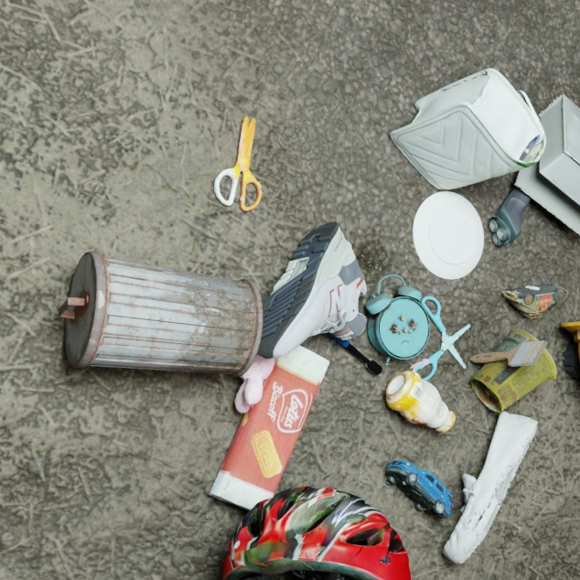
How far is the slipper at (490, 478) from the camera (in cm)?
126.9
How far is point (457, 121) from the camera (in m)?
1.144
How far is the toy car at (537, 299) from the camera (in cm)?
134.9
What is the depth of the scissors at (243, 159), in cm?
110.0
